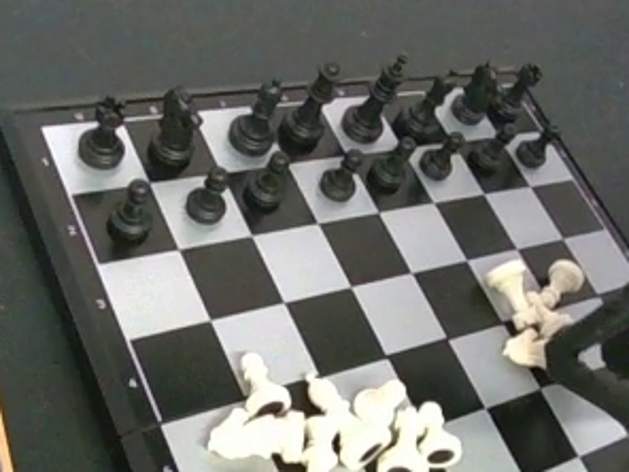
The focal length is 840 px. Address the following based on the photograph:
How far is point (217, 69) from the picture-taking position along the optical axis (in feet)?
1.322

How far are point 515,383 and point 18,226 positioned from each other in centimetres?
20.5

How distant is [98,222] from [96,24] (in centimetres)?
12.3

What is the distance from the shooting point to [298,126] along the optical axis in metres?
0.368

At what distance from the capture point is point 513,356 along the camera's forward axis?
0.343 meters

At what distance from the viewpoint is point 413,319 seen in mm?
337

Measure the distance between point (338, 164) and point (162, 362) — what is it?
0.132 m

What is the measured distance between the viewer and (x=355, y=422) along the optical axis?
28.5 cm

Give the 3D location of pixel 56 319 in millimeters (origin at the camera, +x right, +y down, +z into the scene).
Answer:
(-93, 30, 296)

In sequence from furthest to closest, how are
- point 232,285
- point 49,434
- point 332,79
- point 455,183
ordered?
point 455,183
point 332,79
point 232,285
point 49,434

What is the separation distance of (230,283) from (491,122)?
0.617 feet

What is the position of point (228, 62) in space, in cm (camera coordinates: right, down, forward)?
(-4.1, -8.1, 40.8)

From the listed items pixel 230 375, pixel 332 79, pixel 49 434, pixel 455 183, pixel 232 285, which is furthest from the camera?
pixel 455 183

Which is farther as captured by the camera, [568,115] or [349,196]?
[568,115]

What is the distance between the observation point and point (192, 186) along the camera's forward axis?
1.101 feet

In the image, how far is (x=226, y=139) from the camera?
35.8cm

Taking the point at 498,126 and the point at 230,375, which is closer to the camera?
the point at 230,375

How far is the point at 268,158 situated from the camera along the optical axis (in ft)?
1.186

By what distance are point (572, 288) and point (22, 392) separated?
0.777 feet

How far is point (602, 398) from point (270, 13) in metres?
0.257

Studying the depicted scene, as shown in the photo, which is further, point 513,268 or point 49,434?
point 513,268

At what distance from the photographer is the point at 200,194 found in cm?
32.4

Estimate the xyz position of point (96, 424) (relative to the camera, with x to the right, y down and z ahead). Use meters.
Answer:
(-0.074, 0.064, 0.278)
